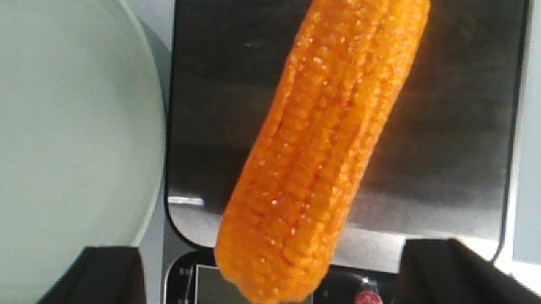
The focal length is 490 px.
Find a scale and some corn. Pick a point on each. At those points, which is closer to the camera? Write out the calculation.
Scale: at (439, 178), depth: about 18.9 cm
Corn: at (350, 57), depth: about 16.1 cm
Comparison: 16.1 < 18.9
Answer: corn
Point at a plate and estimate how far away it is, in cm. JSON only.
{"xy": [52, 128], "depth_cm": 26.4}
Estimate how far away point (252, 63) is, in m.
0.204
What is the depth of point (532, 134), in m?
0.214
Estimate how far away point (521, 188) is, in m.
0.215
